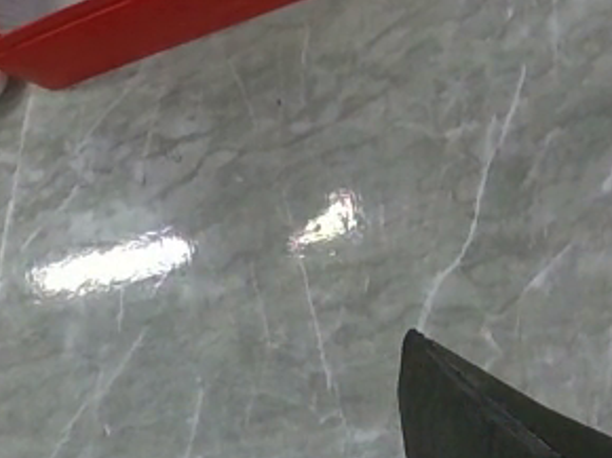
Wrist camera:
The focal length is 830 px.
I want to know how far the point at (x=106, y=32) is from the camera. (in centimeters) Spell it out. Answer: Thirty-six centimetres.
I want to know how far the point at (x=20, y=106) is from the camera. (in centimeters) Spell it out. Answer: Forty-two centimetres.
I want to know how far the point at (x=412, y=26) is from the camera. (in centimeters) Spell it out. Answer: Thirty-six centimetres.
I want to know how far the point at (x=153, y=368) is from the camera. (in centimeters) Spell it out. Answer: Thirty-eight centimetres.
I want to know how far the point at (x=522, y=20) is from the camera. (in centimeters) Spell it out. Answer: Thirty-four centimetres.
